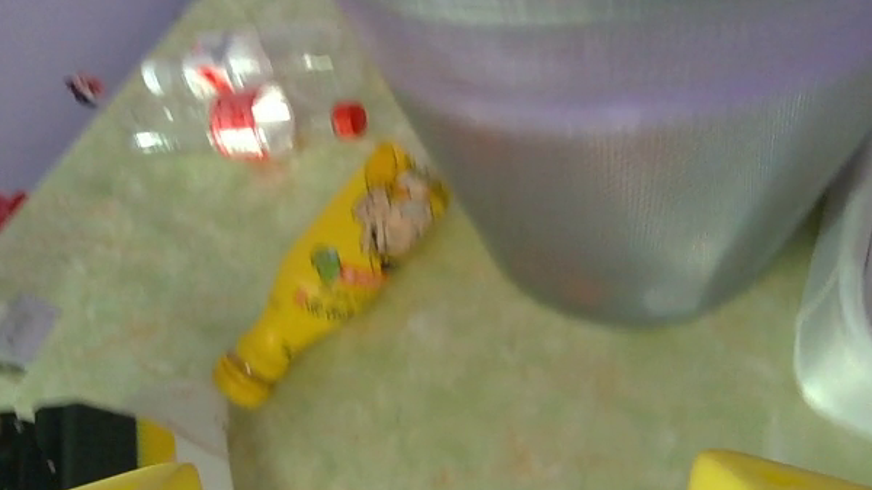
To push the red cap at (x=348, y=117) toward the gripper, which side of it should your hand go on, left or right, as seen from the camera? left
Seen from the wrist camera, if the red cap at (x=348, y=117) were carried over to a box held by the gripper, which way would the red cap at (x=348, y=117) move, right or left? right
